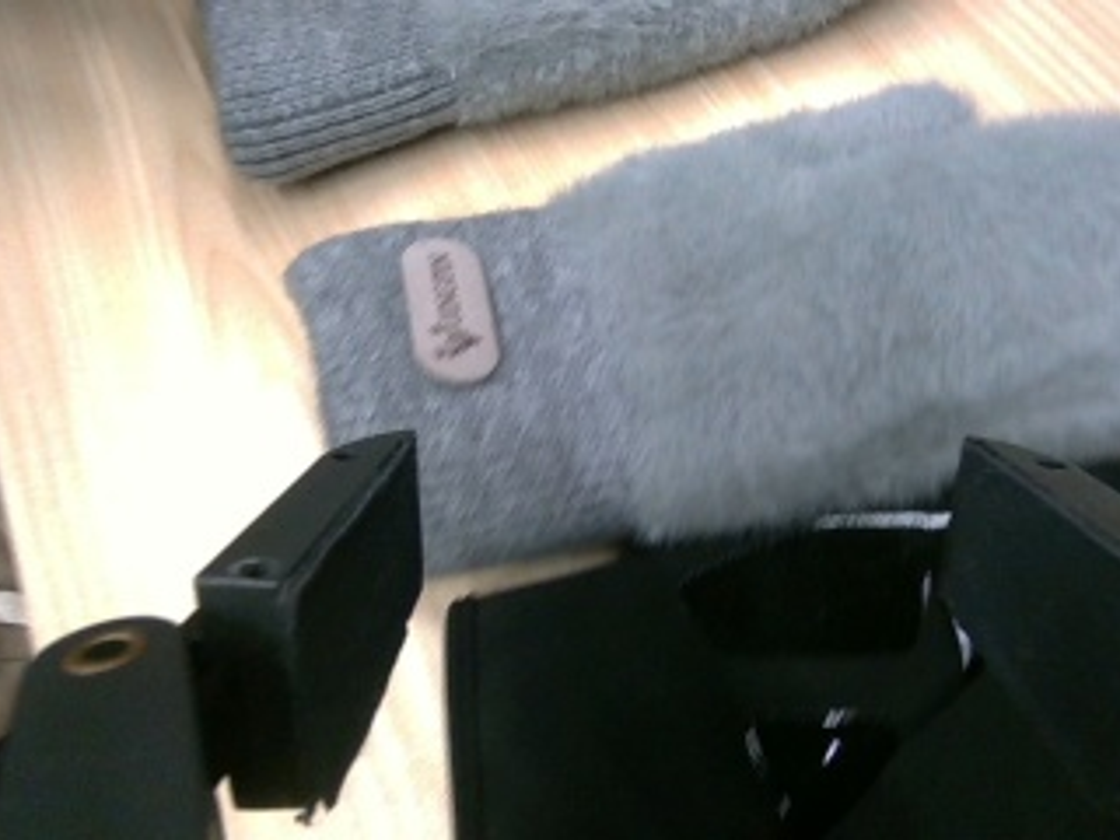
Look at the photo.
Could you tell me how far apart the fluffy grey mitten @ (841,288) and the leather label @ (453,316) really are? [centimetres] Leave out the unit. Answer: 7.9
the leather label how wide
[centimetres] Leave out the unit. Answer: 1.6
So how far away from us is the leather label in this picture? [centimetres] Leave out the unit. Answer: 15.3
